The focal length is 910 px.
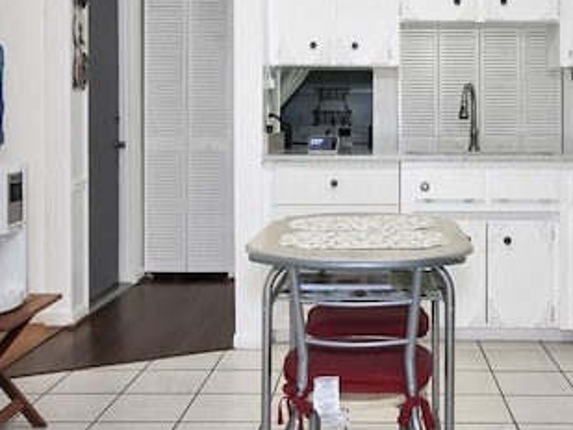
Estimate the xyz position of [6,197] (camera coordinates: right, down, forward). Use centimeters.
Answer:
(-114, -7, 384)

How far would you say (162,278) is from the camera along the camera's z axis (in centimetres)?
670

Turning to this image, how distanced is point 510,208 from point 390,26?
45.3 inches

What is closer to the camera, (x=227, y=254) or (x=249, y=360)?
(x=249, y=360)

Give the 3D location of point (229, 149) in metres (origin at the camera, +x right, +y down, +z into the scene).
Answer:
(-0.40, -0.47, 6.59)

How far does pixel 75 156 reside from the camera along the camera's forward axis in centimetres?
526

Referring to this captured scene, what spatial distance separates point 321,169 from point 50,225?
5.32ft

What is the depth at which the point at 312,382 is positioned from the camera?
2.08m

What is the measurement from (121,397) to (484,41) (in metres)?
2.81

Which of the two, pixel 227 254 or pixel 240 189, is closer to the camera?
pixel 240 189

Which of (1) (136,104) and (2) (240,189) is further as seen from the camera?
(1) (136,104)

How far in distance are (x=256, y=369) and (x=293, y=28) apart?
180 centimetres

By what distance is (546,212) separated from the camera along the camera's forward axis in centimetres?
440

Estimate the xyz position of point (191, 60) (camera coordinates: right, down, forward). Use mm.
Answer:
(-665, -1100, 6600)

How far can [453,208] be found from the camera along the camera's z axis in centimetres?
444

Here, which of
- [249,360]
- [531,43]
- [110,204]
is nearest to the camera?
[249,360]

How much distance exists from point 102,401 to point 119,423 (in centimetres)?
32

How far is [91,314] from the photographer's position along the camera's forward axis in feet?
18.0

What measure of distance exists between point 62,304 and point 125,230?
146cm

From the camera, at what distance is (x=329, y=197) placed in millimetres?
4475

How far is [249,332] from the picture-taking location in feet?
14.7

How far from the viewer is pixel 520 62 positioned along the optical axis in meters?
5.06

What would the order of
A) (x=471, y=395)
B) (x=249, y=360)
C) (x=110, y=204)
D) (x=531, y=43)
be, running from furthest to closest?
(x=110, y=204) > (x=531, y=43) > (x=249, y=360) > (x=471, y=395)
